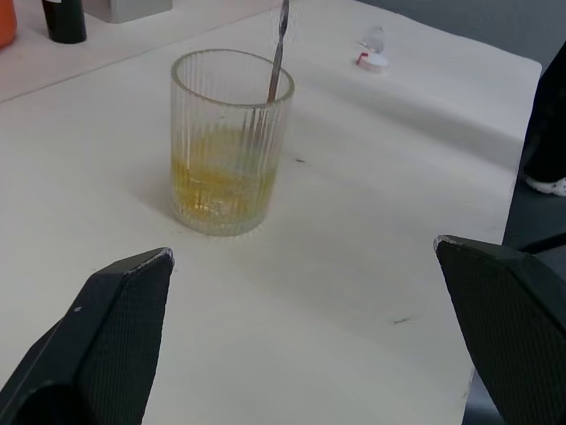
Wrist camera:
Question: Of the point at [92, 318] and the point at [355, 74], is the latter farther from the camera?
Answer: Yes

Question: Would you say the point at [393, 175] or the point at [274, 112] is farther from the camera? Answer in a sentence.
Answer: Of the point at [393, 175] and the point at [274, 112], the one farther from the camera is the point at [393, 175].

Question: Which is farther from the spot the photo was taken from, the point at [62, 42] or the point at [490, 198]? Answer in a sentence.
Answer: Comparing the point at [490, 198] and the point at [62, 42], the more distant object is the point at [62, 42].

Question: Tell me the distance between the camera and the point at [189, 170]. Answer in a sentence.
Answer: The distance from the camera to the point at [189, 170] is 0.228 meters.

Question: Find the real distance, not the image one, between the point at [92, 318] and the point at [490, 198]. Answer in a sentence.
Answer: Measured point to point, the point at [92, 318] and the point at [490, 198] are 0.344 meters apart.

